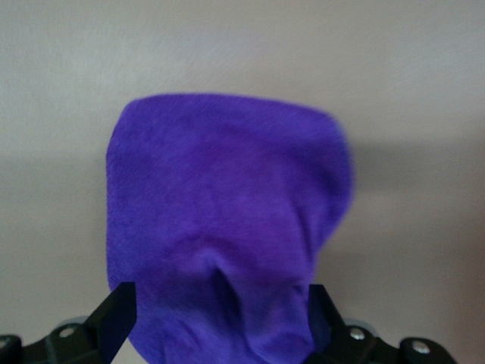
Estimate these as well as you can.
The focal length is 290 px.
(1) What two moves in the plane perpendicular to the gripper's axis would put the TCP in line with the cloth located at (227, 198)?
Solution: 0.1 cm to the right, then 4.9 cm up
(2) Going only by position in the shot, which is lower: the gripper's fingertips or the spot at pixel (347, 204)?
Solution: the gripper's fingertips
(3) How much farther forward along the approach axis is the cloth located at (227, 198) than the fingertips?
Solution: 1.6 cm
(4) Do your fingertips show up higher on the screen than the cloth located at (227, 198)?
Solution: no
